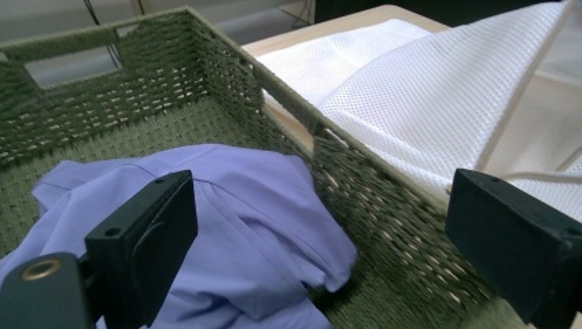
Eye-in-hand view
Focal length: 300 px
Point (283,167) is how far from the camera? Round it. 9 in
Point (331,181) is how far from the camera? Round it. 9 in
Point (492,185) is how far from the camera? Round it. 3 in
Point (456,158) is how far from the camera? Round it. 11 in
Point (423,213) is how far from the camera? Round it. 7 in
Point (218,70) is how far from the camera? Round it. 13 in
